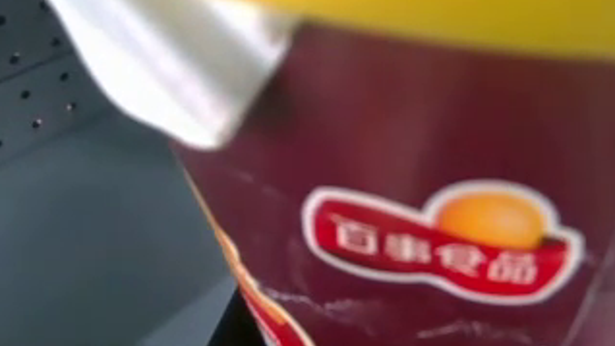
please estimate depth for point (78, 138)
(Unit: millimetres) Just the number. 442
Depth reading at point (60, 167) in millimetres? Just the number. 424
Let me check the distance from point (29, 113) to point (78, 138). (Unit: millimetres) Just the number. 34
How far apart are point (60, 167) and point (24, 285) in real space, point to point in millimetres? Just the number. 86
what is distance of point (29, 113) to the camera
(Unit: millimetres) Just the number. 418
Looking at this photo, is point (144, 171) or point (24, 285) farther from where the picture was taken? point (144, 171)
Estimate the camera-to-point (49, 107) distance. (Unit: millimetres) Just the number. 426
